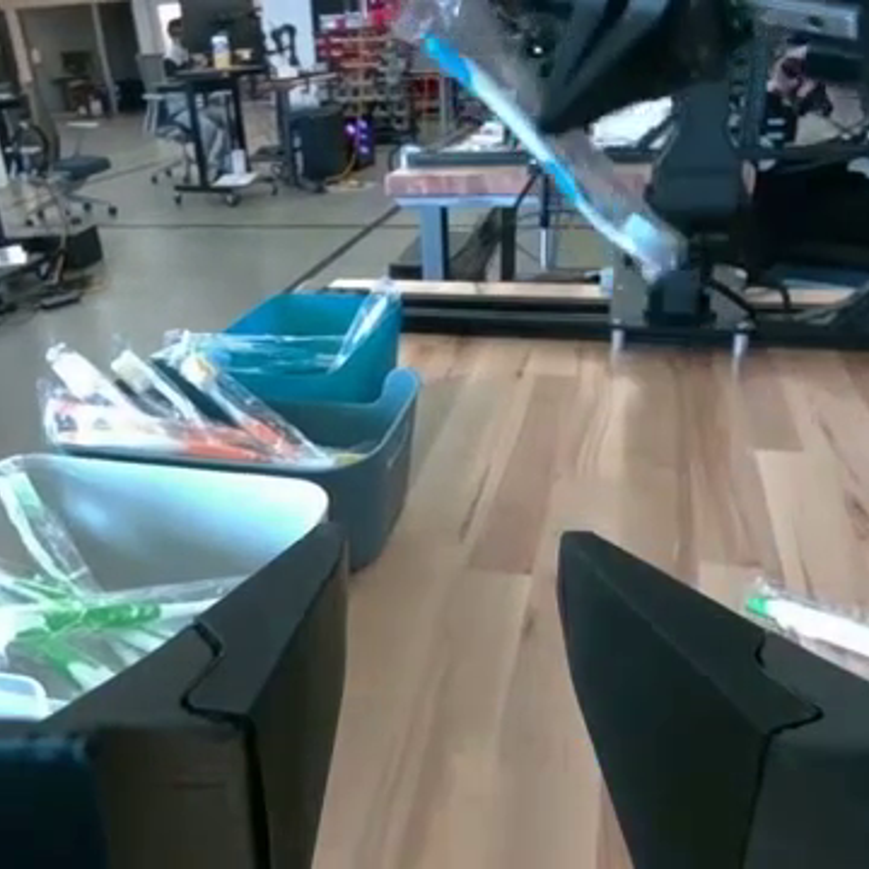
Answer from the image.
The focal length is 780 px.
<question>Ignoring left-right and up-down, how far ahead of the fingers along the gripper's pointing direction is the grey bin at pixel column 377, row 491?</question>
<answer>about 11.7 in</answer>
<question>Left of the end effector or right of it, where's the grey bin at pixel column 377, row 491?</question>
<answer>left</answer>
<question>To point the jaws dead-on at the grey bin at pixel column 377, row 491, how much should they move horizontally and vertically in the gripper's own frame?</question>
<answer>0.6 in to the left; 4.6 in down</answer>
